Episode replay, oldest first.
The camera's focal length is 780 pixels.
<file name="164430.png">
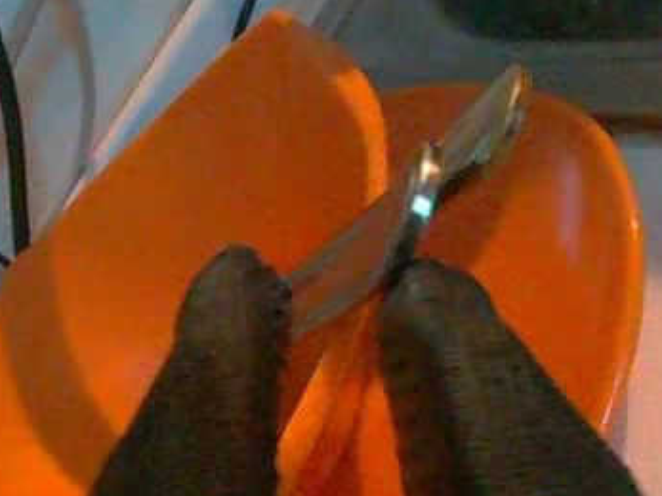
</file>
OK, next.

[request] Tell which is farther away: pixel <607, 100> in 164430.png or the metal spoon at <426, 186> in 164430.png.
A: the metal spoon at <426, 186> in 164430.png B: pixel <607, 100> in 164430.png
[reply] B
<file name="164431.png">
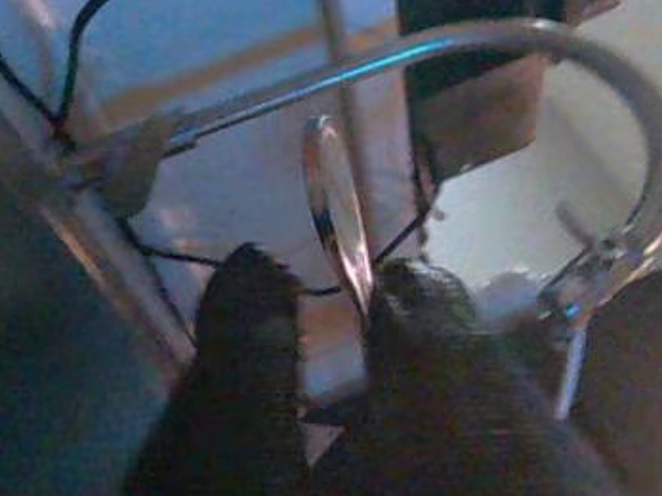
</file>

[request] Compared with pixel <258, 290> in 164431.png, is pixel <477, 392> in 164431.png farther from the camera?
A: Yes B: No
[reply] B
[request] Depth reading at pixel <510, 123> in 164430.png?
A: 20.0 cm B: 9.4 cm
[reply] B
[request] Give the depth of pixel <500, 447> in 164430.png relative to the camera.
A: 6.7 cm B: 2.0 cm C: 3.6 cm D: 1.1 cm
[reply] A
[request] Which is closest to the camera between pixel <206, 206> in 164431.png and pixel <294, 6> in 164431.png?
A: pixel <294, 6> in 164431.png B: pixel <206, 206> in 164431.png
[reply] A
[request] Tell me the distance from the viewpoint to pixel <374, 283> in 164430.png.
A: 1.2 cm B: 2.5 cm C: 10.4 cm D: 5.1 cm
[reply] C
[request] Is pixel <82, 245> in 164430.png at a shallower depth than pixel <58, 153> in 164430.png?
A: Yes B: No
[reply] A
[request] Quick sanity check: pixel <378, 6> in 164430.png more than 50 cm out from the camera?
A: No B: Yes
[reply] A
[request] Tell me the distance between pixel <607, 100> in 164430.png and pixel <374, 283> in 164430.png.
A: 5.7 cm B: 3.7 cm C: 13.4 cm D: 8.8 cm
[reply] C
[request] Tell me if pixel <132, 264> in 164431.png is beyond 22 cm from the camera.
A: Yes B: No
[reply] A
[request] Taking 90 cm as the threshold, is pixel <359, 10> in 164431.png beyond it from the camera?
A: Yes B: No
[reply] B
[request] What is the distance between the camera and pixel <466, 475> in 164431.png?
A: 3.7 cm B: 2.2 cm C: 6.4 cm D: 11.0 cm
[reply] C
